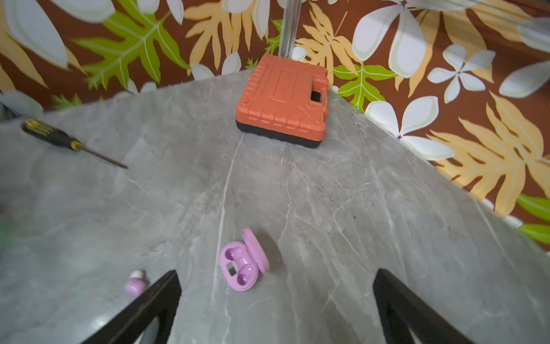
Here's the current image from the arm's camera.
By how much should the gripper move forward to bring its tips level with the lilac case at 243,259? [cm] Answer: 11.9
To center the lilac earbud at 136,284 on the gripper's axis, what sideways and vertical motion is required? [cm] Use signs: + is right and down. Answer: (-16.2, 12.9)
what's the forward distance to the lilac earbud at 136,284 from the fingertips along the approach axis
[cm] Answer: 8.8
